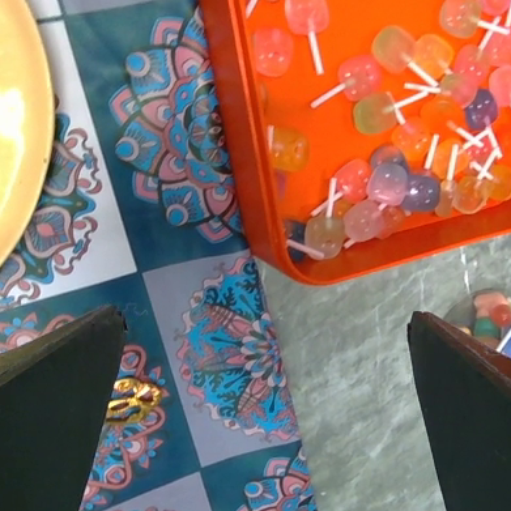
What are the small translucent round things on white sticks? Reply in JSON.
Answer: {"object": "miniature lollipops"}
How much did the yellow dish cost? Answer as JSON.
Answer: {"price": null, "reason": "can't tell from a photo"}
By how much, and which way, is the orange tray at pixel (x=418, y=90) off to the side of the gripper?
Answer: right 7.6 centimeters
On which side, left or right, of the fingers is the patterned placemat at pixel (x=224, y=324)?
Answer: left
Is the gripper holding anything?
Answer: No, its jaws are open with nothing held between them.
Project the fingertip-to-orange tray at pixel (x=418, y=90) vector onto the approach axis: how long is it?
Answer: 16.8 centimeters
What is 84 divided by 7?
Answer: It's 12.
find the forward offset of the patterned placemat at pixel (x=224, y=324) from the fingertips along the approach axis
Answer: 6.1 centimeters
